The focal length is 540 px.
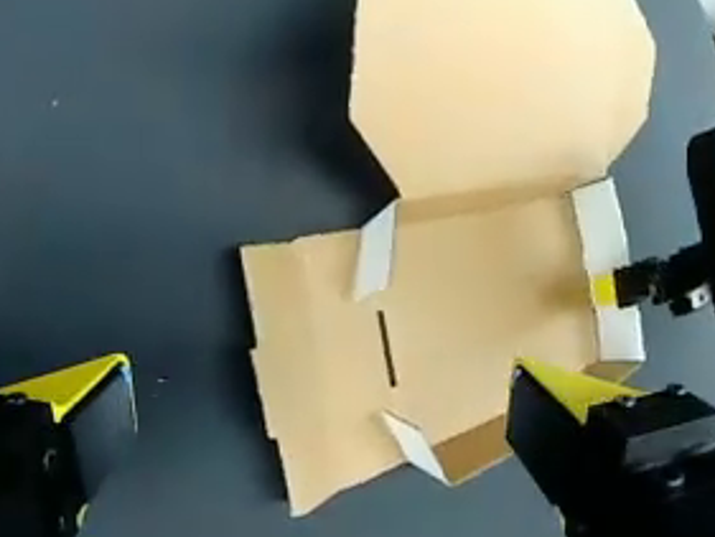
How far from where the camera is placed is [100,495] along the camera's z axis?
0.218 metres

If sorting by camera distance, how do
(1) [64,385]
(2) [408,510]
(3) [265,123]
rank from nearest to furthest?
(1) [64,385] < (3) [265,123] < (2) [408,510]

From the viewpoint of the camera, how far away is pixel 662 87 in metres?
0.492

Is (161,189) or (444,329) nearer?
(161,189)

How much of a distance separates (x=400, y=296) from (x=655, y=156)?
33.4 cm

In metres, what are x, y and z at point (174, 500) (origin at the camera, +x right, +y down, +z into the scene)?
(-0.086, 0.117, 0.235)

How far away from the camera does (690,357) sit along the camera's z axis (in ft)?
1.555

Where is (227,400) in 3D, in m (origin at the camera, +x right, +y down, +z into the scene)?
(-0.062, 0.066, 0.253)

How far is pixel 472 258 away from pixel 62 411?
277mm

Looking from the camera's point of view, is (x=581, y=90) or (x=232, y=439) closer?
(x=232, y=439)

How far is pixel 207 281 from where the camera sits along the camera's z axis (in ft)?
0.826

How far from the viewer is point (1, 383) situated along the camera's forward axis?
0.200m

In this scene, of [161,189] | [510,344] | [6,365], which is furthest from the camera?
[510,344]

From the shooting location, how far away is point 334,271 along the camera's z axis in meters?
0.282

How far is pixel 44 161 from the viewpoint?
0.215m

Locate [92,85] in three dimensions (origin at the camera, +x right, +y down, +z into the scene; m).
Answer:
(-0.129, -0.086, 0.227)

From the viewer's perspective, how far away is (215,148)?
10.12 inches

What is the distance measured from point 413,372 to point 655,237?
0.295 meters

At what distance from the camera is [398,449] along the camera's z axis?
294 millimetres

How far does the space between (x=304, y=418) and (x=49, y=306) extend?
0.441 feet

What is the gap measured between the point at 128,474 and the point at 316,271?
14.1 cm

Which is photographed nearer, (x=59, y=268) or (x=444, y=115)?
(x=59, y=268)
